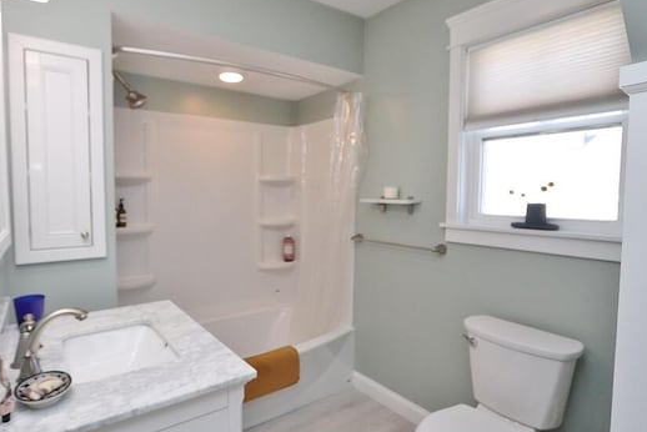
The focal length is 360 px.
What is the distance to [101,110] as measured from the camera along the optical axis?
1585 millimetres

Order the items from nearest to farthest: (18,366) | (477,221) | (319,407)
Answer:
(18,366) → (477,221) → (319,407)

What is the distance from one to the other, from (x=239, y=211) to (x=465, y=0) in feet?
7.14

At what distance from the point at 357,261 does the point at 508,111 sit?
1.32 meters

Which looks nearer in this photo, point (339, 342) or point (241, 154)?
point (339, 342)

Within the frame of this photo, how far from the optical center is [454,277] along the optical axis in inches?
79.7

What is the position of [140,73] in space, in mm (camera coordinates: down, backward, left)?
(-1033, -2513, 1324)

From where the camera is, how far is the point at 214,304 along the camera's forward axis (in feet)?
9.86

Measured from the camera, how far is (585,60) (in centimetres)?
157

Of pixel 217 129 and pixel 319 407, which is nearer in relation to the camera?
pixel 319 407

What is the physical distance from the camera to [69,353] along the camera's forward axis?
1.34 m

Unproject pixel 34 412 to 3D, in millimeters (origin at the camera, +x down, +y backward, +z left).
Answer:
(499, -883, 735)

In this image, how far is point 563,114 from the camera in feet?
5.36

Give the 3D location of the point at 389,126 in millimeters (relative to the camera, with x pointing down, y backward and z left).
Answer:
(-571, -2333, -411)

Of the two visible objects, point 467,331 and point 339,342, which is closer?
point 467,331

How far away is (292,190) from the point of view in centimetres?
335

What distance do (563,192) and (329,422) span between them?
5.87ft

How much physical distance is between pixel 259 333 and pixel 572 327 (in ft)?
7.42

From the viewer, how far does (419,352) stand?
2.22 m

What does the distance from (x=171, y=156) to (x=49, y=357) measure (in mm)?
1811

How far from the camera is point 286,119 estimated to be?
330 centimetres

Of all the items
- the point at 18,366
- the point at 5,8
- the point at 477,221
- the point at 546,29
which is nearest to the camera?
the point at 18,366

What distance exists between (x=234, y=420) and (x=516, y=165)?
1693mm
